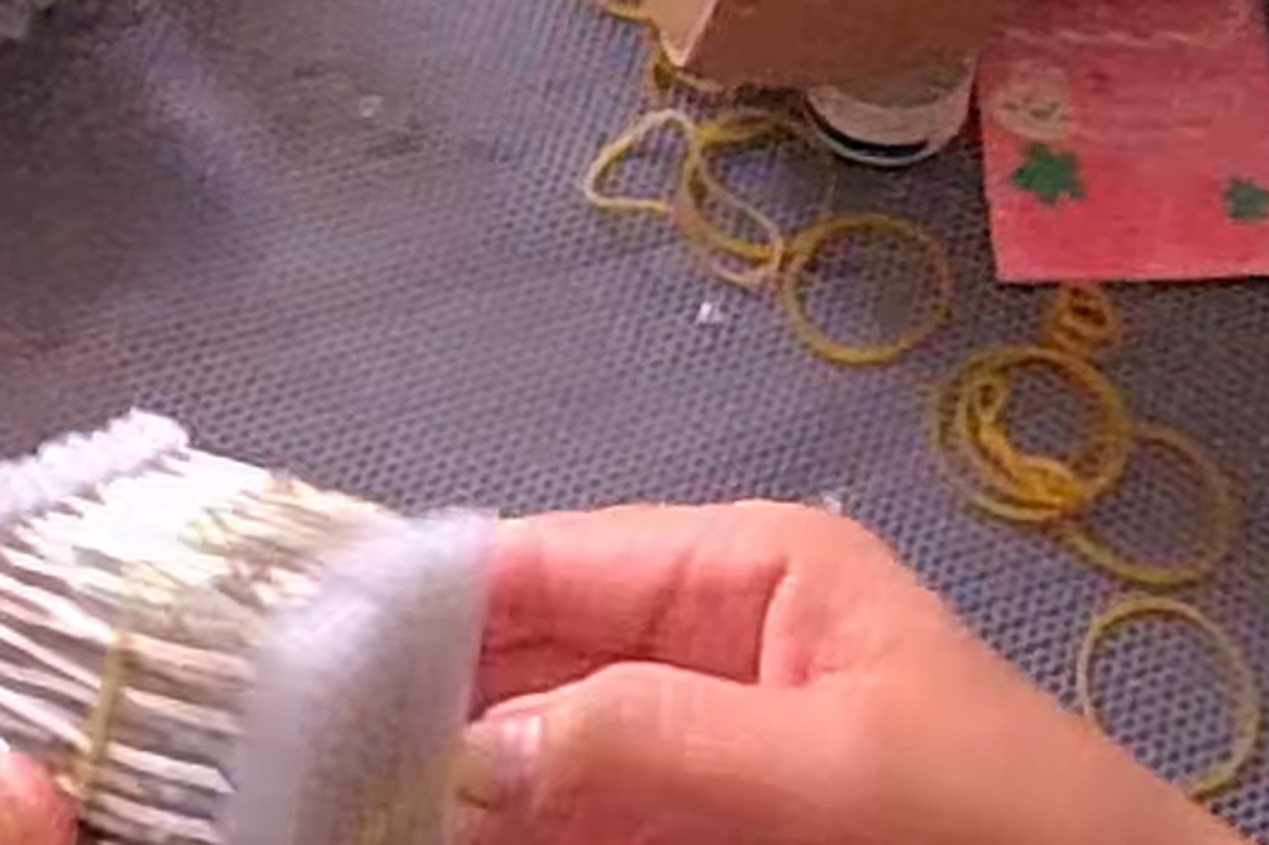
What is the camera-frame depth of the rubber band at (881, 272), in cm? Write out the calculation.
Opposite edges: (767, 290), (954, 290)
Physical span parallel to the image plane ≈ 3.9 cm
Apparent span = 954 - 767 = 187 px
Focal length ≈ 1750 px
Distance = focal length · physical span / apparent span = 1750 · 3.9 / 187 = 36.5 cm
